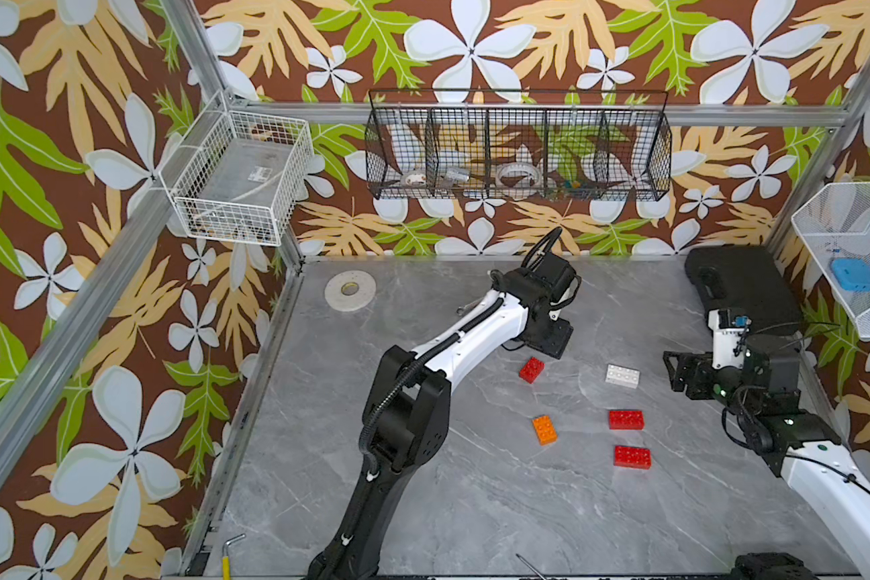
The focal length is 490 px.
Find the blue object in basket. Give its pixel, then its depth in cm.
(854, 274), 83.6 cm
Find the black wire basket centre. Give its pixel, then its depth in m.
(489, 143), 0.983 m
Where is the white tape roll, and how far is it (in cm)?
(348, 290), 115.7 cm
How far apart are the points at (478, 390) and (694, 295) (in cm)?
55.6
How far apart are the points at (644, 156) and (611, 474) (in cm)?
62.6
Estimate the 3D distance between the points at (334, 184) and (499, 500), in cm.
75.3
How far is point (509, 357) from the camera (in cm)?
105.3
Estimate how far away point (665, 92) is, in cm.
91.8
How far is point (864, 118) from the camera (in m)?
0.94
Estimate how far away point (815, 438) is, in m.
0.58
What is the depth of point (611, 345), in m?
1.07
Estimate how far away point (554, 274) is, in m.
0.78
